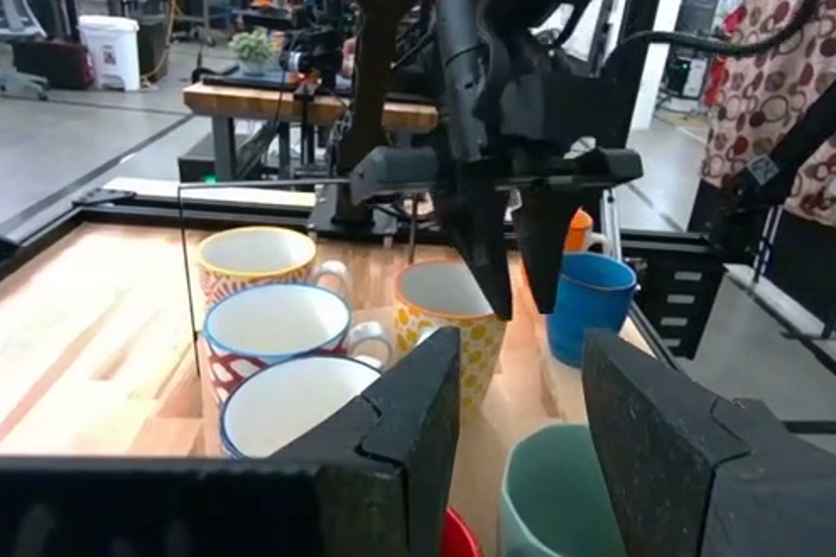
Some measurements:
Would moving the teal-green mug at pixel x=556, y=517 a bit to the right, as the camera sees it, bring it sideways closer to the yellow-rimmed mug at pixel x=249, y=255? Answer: No.
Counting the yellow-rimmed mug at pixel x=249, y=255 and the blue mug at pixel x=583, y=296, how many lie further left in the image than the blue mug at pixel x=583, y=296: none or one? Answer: One.
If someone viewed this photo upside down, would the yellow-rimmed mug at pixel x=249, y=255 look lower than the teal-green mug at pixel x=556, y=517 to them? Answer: Yes.
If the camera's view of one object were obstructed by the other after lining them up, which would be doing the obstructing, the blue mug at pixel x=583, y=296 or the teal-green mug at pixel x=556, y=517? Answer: The teal-green mug.
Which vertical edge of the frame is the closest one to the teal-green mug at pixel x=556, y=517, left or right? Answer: Right.
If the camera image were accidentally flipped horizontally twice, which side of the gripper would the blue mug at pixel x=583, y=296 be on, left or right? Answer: Right.
